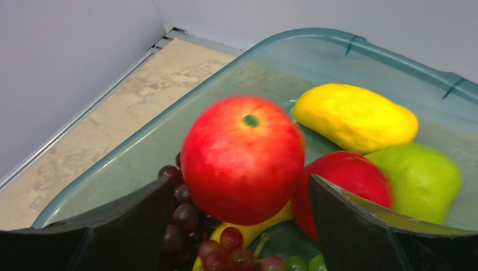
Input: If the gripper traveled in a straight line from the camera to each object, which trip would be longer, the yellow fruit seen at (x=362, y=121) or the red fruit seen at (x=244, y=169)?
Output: The yellow fruit
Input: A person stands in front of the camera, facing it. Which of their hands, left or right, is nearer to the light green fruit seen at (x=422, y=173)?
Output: Left
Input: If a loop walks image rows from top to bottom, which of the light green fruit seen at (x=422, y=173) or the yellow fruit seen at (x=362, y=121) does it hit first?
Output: The yellow fruit
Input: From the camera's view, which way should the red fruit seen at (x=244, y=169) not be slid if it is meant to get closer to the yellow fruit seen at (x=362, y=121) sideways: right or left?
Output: Left
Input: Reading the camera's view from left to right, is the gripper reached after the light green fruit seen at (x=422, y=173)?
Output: No
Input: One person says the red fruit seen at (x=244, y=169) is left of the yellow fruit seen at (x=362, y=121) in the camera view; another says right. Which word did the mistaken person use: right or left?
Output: Right
